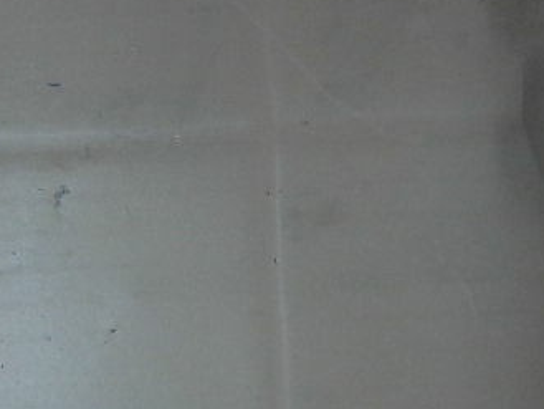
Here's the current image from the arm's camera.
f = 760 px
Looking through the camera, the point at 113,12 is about 41.5 cm away.
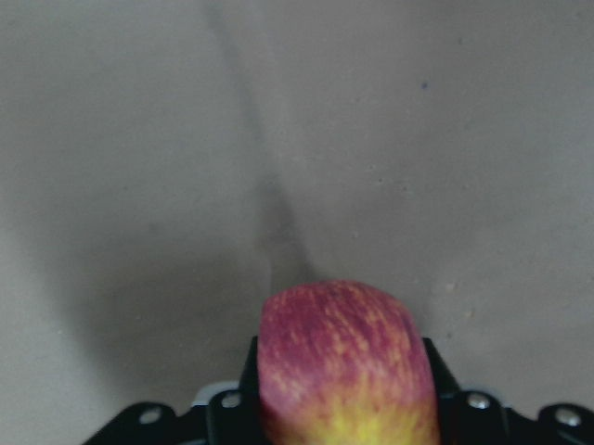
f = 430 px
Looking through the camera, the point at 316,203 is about 15.8 cm away.
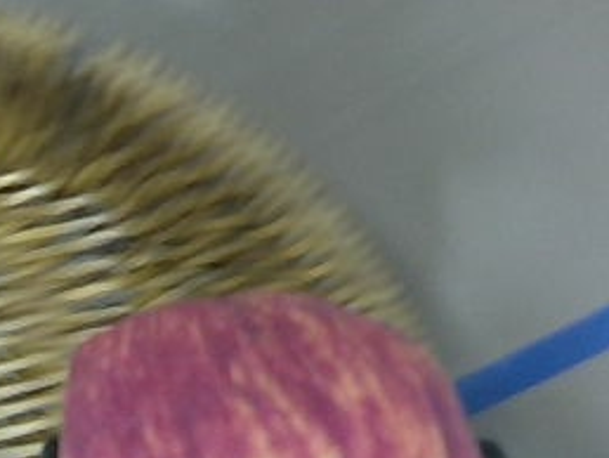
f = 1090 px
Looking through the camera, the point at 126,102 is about 21.2 cm away.
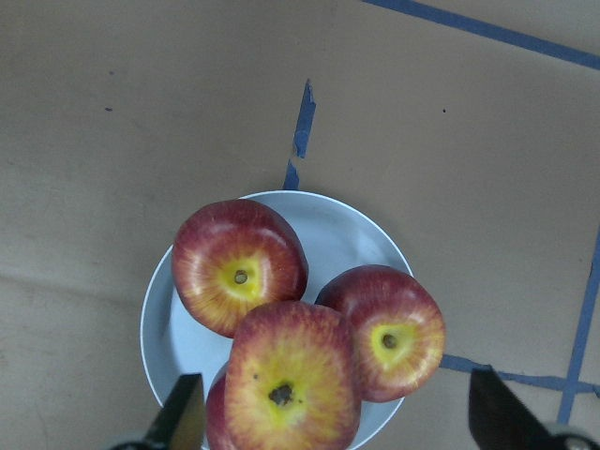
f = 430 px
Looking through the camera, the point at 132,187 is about 28.6 cm away.
